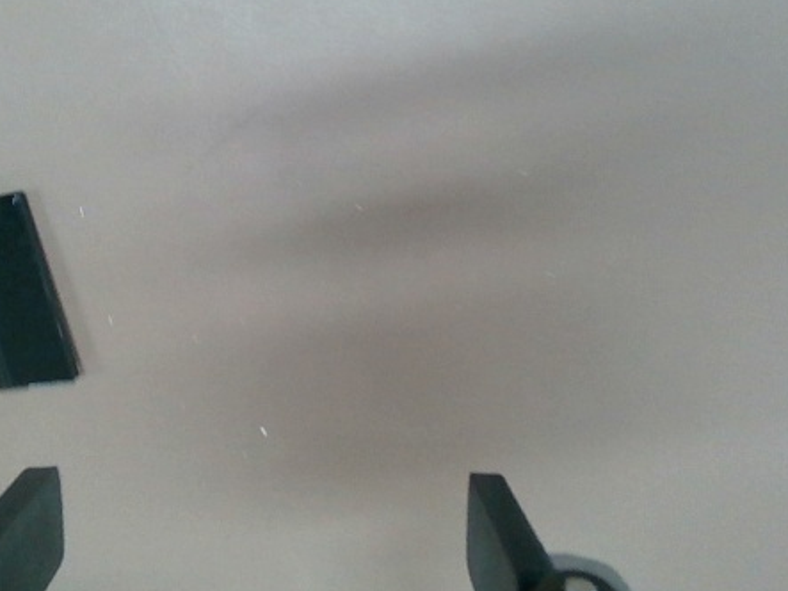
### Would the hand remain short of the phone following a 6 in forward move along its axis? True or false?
true

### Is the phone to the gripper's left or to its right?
left

